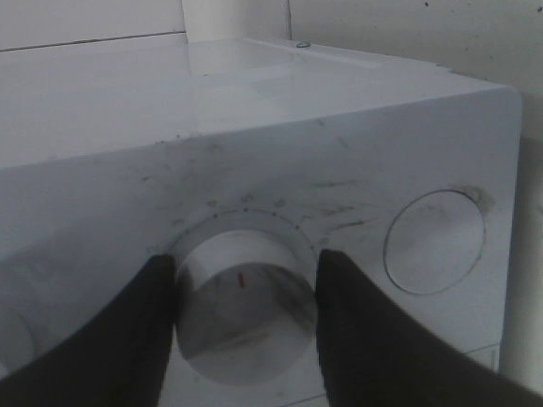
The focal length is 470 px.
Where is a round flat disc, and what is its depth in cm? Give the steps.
Position in the image: (435, 244)
Endpoints: (394, 283), (475, 202)
Apparent size = √((475 - 394)² + (283 - 202)²) = 115 px
Actual size ≈ 3.5 cm
Distance from the camera = focal length × actual size / apparent size = 470 × 3.5 / 115 = 14.3 cm
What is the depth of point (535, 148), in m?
0.160
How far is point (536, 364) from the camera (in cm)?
17.5
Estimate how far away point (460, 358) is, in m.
0.072
